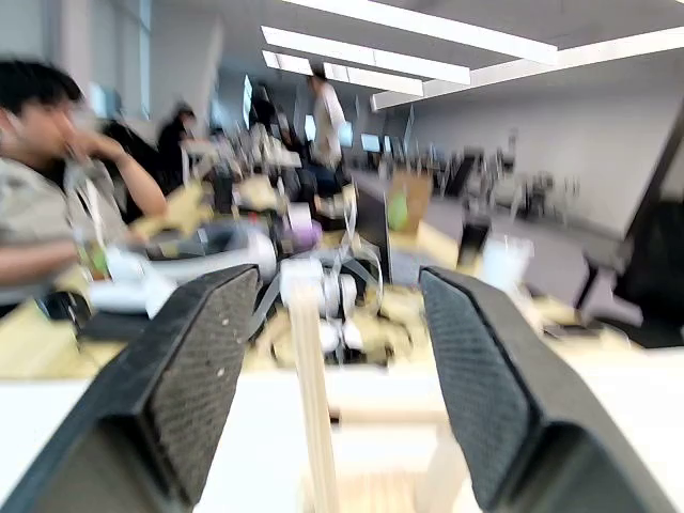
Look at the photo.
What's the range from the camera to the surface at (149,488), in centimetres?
That's 5.5cm.
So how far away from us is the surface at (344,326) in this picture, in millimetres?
The surface at (344,326) sits about 563mm away.
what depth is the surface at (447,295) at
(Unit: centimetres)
Roughly 7.9cm from the viewpoint.
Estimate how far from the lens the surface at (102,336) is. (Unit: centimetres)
Roughly 48.1cm from the viewpoint.
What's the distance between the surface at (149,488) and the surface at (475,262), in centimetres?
About 107.9cm apart.
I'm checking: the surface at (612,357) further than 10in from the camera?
Yes.
